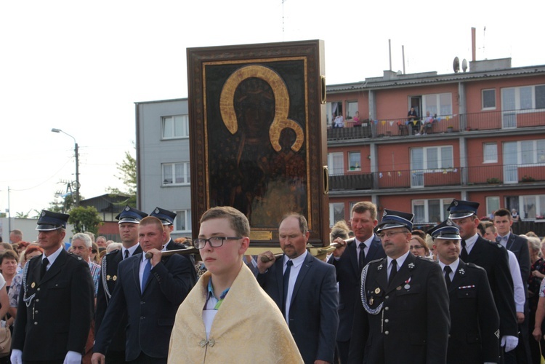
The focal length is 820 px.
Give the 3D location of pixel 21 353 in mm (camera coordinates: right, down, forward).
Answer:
(-2878, 1962, 9375)

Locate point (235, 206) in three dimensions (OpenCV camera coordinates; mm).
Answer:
(-480, 319, 10703)

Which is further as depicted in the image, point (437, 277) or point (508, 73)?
point (508, 73)

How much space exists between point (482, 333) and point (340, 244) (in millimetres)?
1936

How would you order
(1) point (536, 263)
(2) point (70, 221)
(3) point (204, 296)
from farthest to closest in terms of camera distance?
(2) point (70, 221) > (1) point (536, 263) > (3) point (204, 296)

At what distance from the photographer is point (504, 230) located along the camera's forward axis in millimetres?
13438

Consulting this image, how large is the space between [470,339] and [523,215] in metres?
42.2

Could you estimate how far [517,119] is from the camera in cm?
4922

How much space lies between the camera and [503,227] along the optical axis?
44.2 feet

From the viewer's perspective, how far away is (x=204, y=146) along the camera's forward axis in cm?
1080

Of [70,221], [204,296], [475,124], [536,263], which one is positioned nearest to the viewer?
[204,296]

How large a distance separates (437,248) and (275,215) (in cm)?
245

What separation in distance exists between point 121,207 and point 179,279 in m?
70.2

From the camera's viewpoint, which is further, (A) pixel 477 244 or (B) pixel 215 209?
(A) pixel 477 244

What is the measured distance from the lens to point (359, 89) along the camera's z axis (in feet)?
172

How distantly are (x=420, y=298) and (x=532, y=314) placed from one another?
5.91m

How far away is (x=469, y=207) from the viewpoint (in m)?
9.89

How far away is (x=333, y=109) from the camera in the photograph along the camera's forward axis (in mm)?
54031

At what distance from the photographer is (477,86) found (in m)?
50.1

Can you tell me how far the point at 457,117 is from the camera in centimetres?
5000

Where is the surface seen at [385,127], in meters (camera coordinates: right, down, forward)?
(7.18, -3.49, 52.00)

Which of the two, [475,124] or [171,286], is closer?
[171,286]

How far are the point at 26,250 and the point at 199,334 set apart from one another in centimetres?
904
